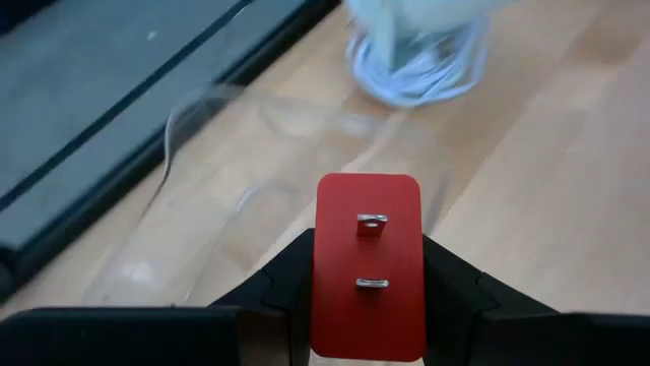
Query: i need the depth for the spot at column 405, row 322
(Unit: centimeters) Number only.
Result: 7.8
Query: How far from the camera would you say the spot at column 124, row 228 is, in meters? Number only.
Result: 0.293
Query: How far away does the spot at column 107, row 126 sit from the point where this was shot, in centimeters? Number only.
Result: 138.9
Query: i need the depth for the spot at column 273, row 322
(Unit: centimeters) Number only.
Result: 5.4
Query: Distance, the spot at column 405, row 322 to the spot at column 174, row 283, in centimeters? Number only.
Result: 24.0
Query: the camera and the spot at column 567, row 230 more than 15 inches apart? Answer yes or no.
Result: No
